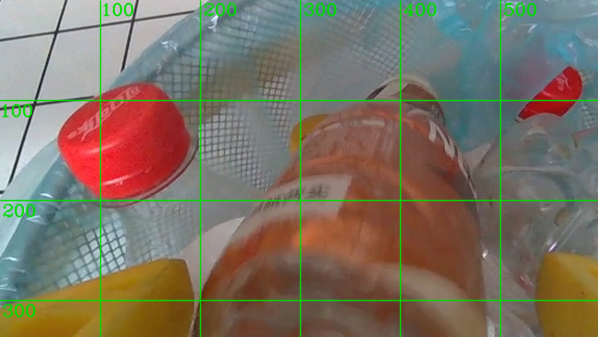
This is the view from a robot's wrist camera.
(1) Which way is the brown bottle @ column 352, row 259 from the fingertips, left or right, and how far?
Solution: Left: 0.2 centimetres
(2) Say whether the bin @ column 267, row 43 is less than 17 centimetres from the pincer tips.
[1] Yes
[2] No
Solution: 1
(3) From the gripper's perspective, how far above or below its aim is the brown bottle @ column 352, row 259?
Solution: Up: 1.6 centimetres
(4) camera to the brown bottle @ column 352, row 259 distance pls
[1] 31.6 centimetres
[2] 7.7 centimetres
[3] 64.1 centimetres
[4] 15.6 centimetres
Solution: 2
